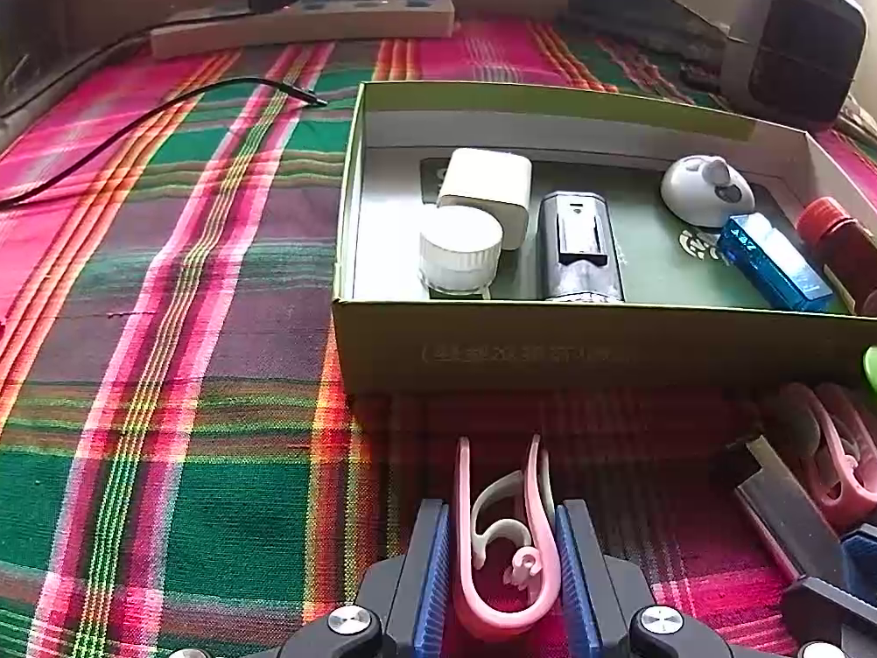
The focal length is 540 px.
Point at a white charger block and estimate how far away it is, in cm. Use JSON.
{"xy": [490, 181], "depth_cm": 18.6}
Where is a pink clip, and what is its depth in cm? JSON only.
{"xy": [534, 569], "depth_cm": 11.3}
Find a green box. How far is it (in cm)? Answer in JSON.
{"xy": [695, 324], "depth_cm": 14.1}
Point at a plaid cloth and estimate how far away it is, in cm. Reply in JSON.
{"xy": [96, 450], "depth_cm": 12.3}
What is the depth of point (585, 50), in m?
0.397
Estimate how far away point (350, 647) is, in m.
0.072
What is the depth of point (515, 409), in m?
0.152
